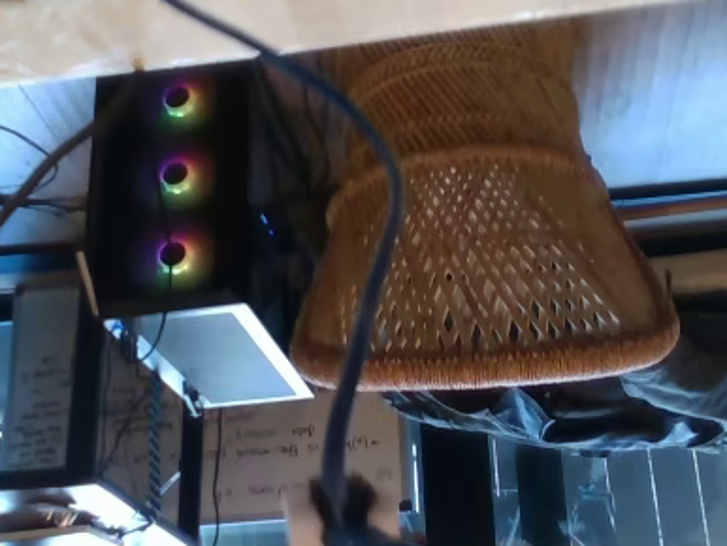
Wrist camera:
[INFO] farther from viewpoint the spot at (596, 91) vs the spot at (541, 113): the spot at (596, 91)
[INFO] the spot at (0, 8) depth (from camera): 0.6 metres
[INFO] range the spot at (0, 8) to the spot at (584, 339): 0.9 metres
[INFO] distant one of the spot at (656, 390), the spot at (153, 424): the spot at (153, 424)
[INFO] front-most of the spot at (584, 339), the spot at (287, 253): the spot at (584, 339)
